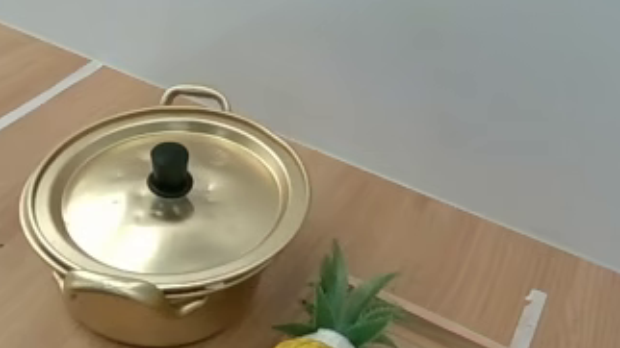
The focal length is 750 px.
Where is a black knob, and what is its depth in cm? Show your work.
Location: (172, 181)
Endpoints: (169, 143), (169, 197)
Size in pixels = 197 - 143 = 54 px
Real size ≈ 3.3 cm
Distance = focal length · real size / size in pixels = 750 · 3.3 / 54 = 45.8 cm
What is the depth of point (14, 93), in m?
0.660
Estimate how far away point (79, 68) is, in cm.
70.6
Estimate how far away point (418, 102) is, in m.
0.580
